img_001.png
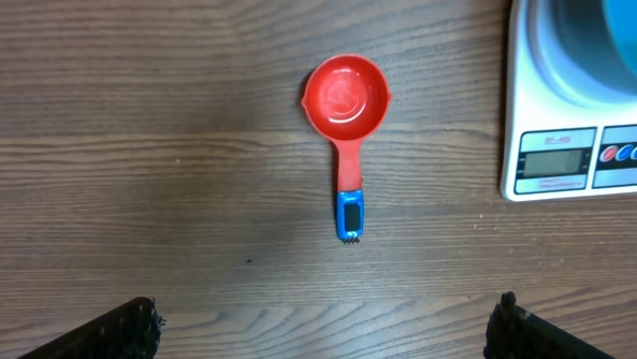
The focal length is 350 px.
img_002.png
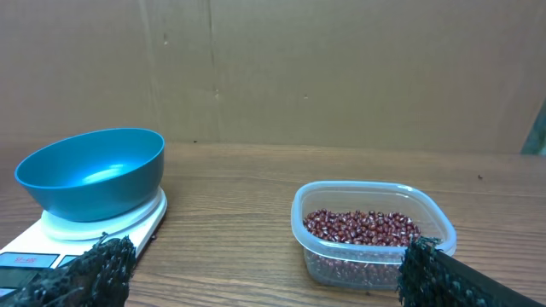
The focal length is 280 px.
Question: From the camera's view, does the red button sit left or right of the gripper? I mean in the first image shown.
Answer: Right

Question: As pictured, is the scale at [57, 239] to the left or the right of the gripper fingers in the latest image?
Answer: Left

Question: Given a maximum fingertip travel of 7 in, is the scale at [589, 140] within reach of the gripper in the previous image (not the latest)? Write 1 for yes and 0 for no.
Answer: 0

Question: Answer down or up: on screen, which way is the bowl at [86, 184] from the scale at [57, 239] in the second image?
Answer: Up

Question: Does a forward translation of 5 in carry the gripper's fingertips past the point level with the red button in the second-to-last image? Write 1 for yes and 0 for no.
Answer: 0

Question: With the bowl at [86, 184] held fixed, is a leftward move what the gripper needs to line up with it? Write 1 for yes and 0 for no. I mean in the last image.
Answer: 1

